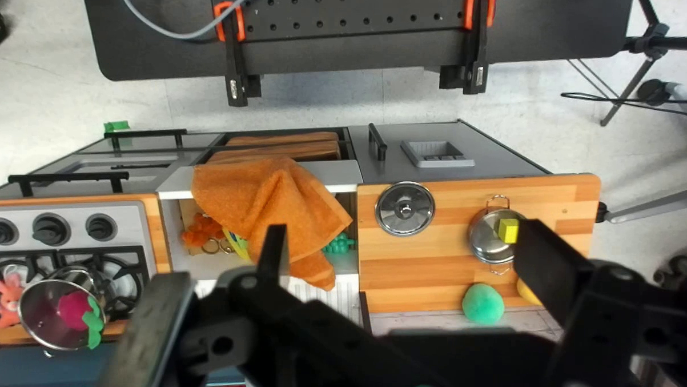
distance camera to the spot at pixel [20, 236] = 67.4 centimetres
spatial distance the spot at pixel [24, 50] to the spot at pixel [354, 196] = 100.4 centimetres
the spot at pixel [354, 196] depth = 74.2 centimetres
closer one (the spot at pixel [420, 23], the spot at pixel [213, 279]) = the spot at pixel [420, 23]
the spot at pixel [177, 132] to the spot at pixel [420, 23] straight line = 78.0 centimetres
nearer of the spot at pixel [345, 176] and the spot at pixel [177, 132] = the spot at pixel [345, 176]
